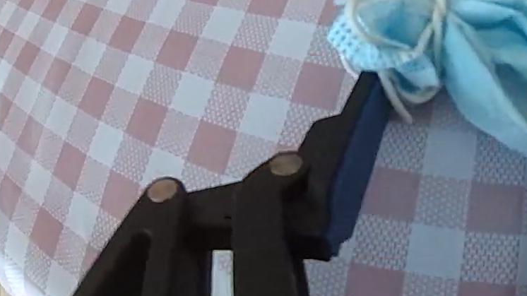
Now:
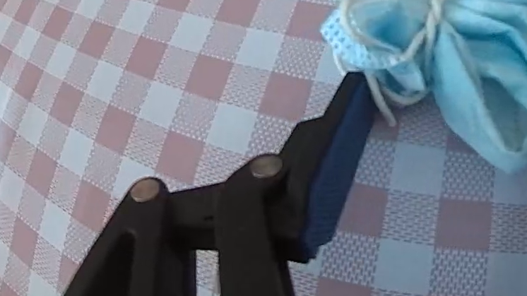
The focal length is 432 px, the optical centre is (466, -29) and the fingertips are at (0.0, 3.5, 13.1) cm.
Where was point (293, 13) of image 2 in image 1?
[325, 3]
